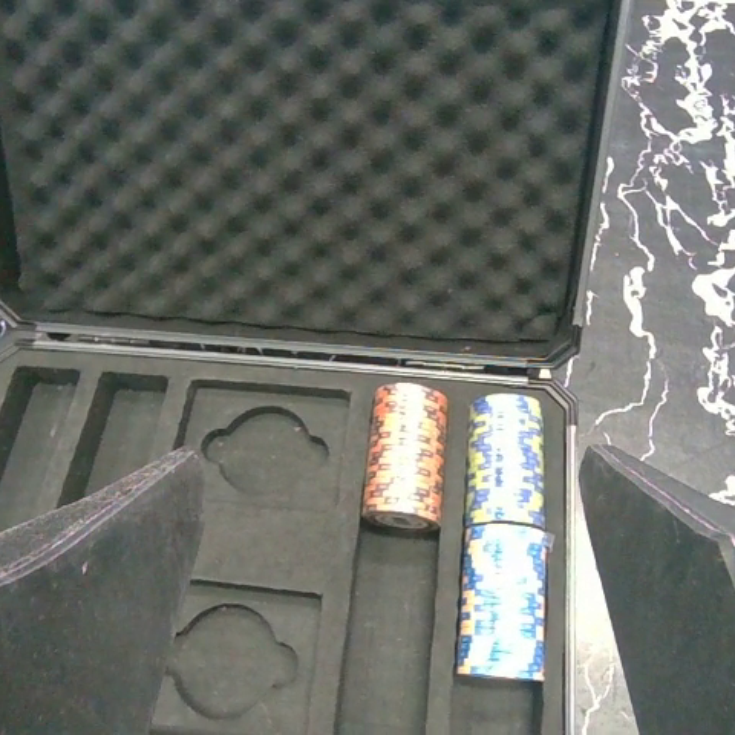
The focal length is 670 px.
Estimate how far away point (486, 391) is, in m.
0.359
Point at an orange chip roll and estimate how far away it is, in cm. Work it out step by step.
Position in the image: (408, 427)
Edge pixels: (400, 527), (411, 383)
Apparent size = √((411 - 400)² + (527 - 383)²) = 144 px
Real size ≈ 7.3 cm
Distance = focal length · real size / apparent size = 670 · 7.3 / 144 = 34.0 cm
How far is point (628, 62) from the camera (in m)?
0.529
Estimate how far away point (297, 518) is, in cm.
33.2
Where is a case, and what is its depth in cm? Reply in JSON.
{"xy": [285, 179], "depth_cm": 35.5}
